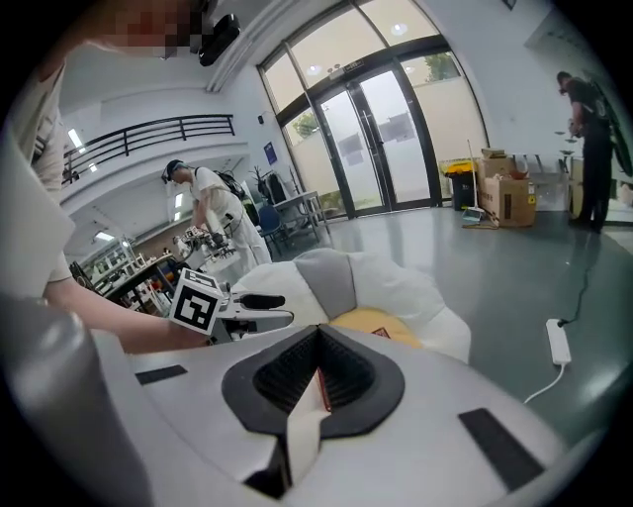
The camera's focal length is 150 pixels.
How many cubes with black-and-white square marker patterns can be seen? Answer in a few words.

One cube

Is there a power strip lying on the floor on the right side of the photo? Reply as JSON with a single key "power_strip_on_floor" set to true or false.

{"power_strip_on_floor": true}

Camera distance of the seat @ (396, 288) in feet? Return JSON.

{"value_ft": 1.7}

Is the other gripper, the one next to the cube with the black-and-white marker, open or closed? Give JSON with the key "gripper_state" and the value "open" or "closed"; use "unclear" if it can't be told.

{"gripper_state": "unclear"}

